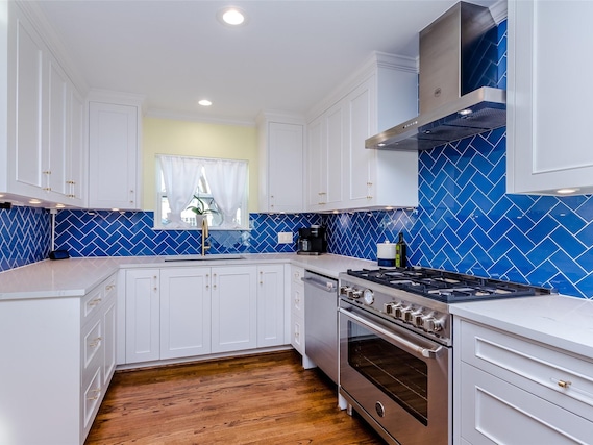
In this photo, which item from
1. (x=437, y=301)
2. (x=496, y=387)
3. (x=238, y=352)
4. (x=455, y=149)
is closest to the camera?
(x=496, y=387)

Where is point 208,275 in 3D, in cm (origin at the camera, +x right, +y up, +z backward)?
(-79, -48, -304)

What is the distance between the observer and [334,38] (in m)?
2.13

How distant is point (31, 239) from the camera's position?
2.67 m

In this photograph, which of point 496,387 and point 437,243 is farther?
point 437,243

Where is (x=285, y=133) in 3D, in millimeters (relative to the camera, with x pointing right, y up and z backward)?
(-126, 944, -3598)

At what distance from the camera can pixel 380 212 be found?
2948 millimetres

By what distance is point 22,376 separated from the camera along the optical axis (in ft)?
5.29

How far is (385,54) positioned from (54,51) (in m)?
2.16

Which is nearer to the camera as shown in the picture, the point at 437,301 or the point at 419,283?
the point at 437,301

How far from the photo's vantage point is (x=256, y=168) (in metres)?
3.84

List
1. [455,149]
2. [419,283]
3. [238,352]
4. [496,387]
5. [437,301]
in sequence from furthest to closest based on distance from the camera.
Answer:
[238,352]
[455,149]
[419,283]
[437,301]
[496,387]

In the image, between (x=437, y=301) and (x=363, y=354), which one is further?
(x=363, y=354)

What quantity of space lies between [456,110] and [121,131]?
2.78 metres

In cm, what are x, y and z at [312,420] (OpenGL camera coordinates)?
(10, -126, -216)

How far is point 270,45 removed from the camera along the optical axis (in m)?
2.19

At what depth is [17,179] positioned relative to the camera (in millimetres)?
1660

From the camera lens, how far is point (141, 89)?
2898 millimetres

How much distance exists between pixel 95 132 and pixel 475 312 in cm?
320

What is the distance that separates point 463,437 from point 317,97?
271 centimetres

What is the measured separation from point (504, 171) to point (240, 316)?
94.3 inches

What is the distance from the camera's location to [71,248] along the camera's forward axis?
3.18 m

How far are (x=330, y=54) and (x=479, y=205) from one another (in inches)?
54.9
